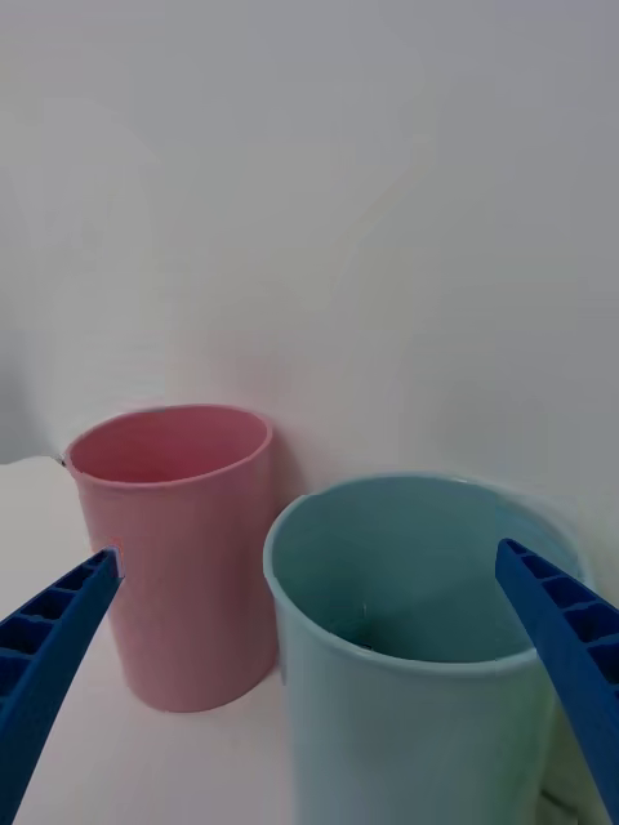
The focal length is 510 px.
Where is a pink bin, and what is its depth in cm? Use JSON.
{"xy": [190, 513], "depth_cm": 35.9}
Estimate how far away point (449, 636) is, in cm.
35.8
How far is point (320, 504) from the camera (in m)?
0.325
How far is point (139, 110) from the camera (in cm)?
45.7
